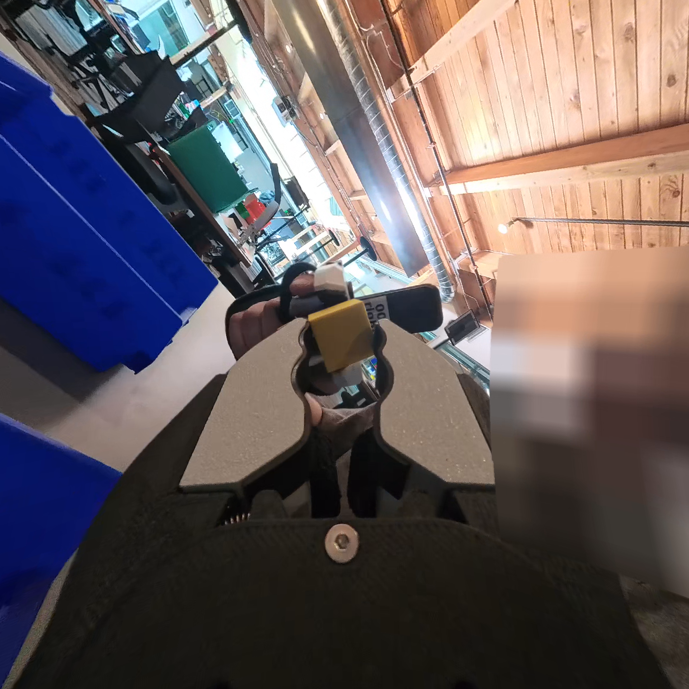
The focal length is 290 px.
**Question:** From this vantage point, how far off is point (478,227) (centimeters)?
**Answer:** 422.8

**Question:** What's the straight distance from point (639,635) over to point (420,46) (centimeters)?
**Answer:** 462.0

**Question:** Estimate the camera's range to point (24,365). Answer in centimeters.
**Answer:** 22.5

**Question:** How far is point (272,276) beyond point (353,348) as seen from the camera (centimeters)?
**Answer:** 201.2

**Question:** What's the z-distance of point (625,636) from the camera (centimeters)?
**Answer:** 4.3

